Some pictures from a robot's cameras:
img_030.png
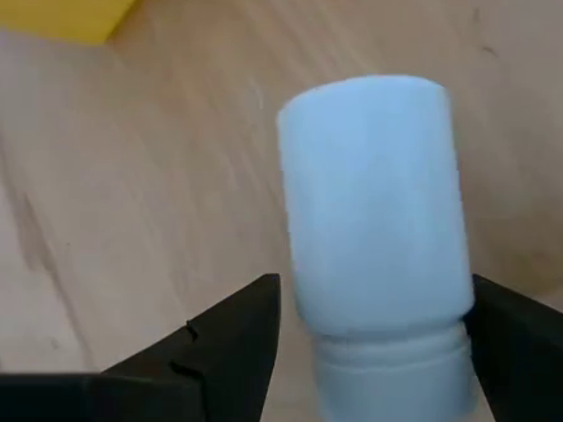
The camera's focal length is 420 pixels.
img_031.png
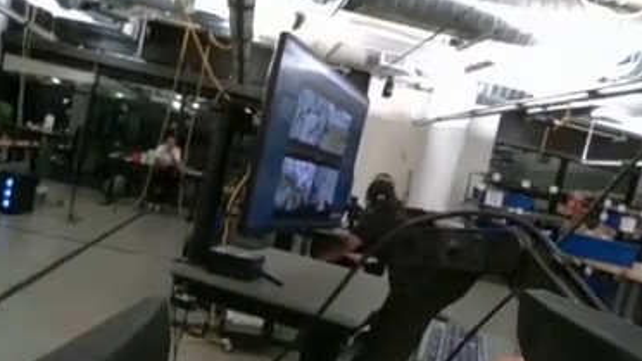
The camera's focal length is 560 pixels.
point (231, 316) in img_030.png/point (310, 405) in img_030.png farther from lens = Point (310, 405) in img_030.png.
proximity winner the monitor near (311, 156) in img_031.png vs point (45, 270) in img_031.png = The monitor near (311, 156) in img_031.png.
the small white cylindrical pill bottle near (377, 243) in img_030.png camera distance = 7.6 centimetres.
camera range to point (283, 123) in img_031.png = 123.1 centimetres.
